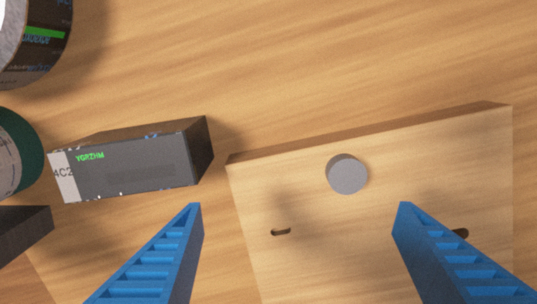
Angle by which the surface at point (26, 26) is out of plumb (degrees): 3
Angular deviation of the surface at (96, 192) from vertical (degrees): 90
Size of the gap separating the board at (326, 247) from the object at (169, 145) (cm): 0.8
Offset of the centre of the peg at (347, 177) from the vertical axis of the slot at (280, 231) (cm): 4.1
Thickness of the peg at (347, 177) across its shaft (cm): 1.7
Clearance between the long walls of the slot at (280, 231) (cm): 0.4
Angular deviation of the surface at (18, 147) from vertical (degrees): 2
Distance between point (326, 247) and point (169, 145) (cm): 8.8
